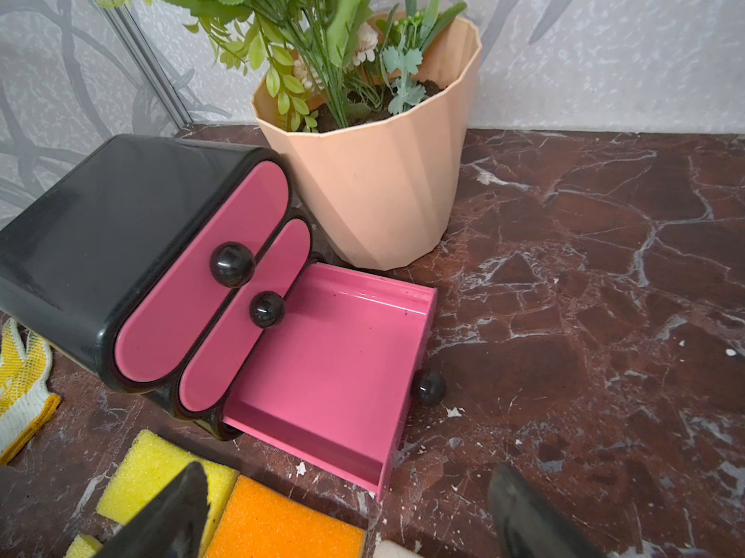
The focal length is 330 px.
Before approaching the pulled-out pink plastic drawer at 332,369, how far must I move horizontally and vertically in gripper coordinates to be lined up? Left by 0.6 inches, then down by 4.8 inches.
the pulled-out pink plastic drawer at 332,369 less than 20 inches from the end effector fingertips Yes.
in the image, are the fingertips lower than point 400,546 No.
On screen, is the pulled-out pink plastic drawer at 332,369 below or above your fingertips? Above.
